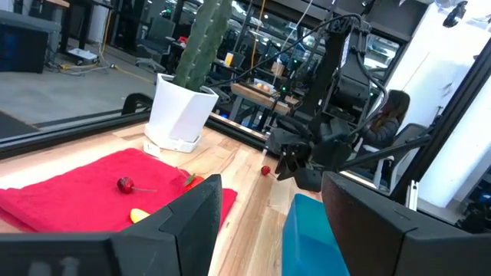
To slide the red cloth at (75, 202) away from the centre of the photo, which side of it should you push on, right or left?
right
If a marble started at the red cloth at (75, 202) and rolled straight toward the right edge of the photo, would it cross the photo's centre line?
yes
